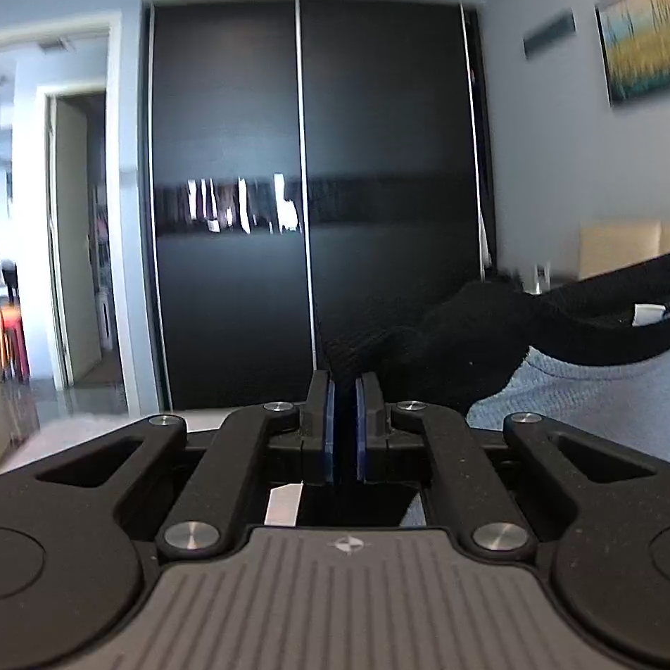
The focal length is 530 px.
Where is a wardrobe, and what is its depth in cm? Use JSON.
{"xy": [315, 176], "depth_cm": 253.5}
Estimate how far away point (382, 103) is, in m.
2.579
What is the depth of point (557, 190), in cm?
213.2
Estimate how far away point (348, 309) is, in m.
2.570
